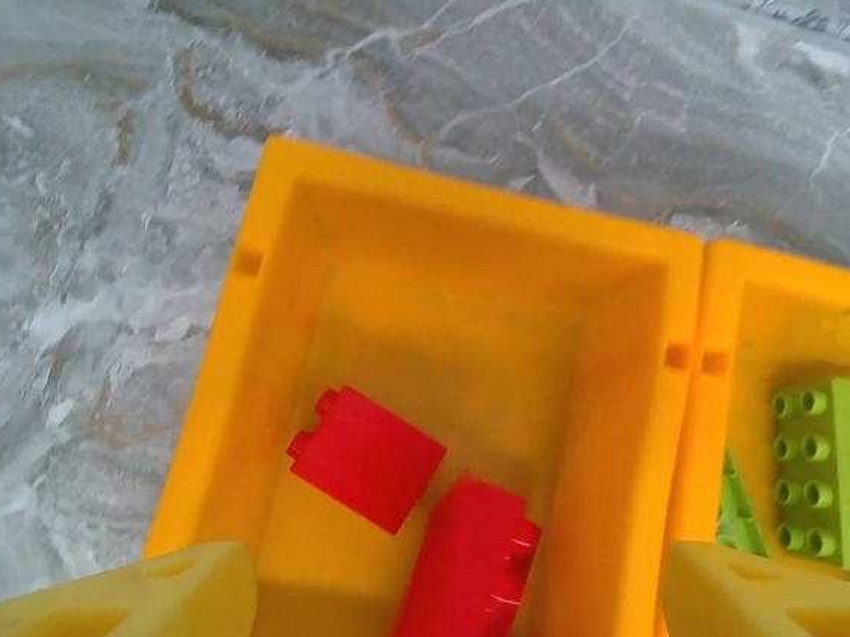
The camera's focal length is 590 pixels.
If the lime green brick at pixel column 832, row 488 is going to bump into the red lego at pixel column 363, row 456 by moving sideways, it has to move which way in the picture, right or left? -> Left
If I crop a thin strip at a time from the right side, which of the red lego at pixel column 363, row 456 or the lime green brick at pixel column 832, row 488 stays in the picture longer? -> The red lego
